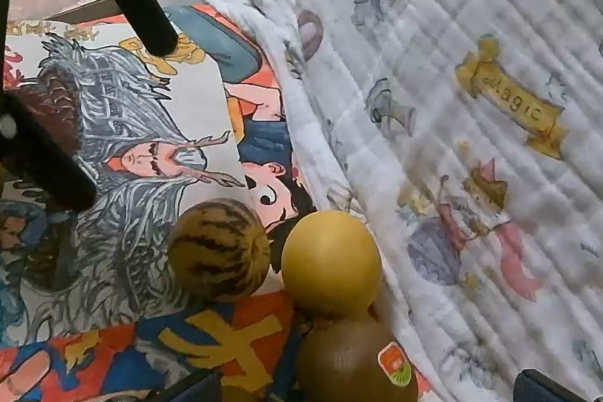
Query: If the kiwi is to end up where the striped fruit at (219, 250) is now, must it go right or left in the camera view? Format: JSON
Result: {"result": "left"}
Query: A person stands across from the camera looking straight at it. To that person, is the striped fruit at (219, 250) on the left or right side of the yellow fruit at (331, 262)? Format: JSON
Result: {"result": "right"}
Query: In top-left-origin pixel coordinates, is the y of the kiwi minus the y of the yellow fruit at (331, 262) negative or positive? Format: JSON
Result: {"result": "positive"}
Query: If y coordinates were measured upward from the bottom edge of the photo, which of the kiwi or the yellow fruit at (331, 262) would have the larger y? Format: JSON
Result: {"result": "the yellow fruit"}
